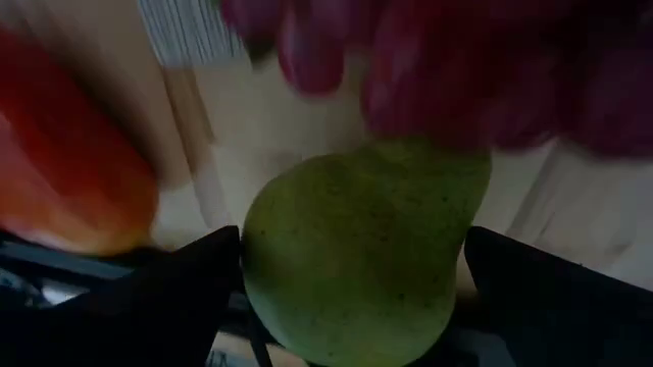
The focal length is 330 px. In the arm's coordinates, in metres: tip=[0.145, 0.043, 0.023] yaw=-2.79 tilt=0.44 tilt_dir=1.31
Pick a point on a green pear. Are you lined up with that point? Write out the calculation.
Green pear: pixel (357, 256)
Going straight down, the gripper lands at: (359, 244)
Error right in the picture ≈ 0.002 m
Error up in the picture ≈ 0.016 m (as if seen from straight overhead; perspective puts the point's pixel below the landing spot)
Picture right, in the arm's axes = (cos(yaw), sin(yaw)) = (cos(-2.79), sin(-2.79)) = (-0.939, -0.344)
Picture up, in the arm's axes = (-sin(yaw), cos(yaw)) = (0.344, -0.939)
Move = error right * picture right + error up * picture up = 0.002 * (-0.939, -0.344) + 0.016 * (0.344, -0.939) = (0.004, -0.016) m
New position = tip + move = (0.145, 0.043) + (0.004, -0.016) = (0.149, 0.027) m
Distance to move = sqrt(0.004^2 + (-0.016)^2) = 0.016 m
Lined up (within 0.02 m)? 0.016 < 0.02, so yes
